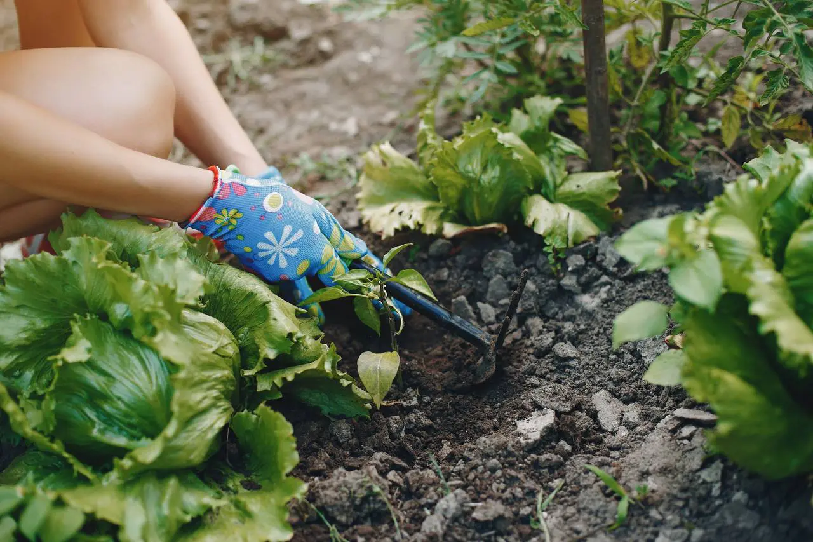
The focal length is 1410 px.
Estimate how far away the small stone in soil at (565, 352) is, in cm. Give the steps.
Edges: (552, 351), (578, 351)
Real size ≈ 2.5 cm
Size in the image = 578 - 552 = 26 px
Distance = focal length * real size / size in the image = 1410 * 2.5 / 26 = 135.6 cm
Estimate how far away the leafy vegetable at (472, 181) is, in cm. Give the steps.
Edges: (362, 158), (620, 174)
Real size ≈ 26.4 cm
Size in the image = sqrt((620 - 362)^2 + (174 - 158)^2) = 258 px
Distance = focal length * real size / size in the image = 1410 * 26.4 / 258 = 144.3 cm
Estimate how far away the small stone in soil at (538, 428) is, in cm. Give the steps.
Edges: (518, 436), (556, 417)
Real size ≈ 3.8 cm
Size in the image = sqrt((556 - 518)^2 + (436 - 417)^2) = 42 px
Distance = focal length * real size / size in the image = 1410 * 3.8 / 42 = 127.6 cm
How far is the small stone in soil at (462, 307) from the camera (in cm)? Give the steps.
Edges: (457, 296), (474, 323)
Real size ≈ 3.2 cm
Size in the image = sqrt((474 - 457)^2 + (323 - 296)^2) = 32 px
Distance = focal length * real size / size in the image = 1410 * 3.2 / 32 = 141.0 cm
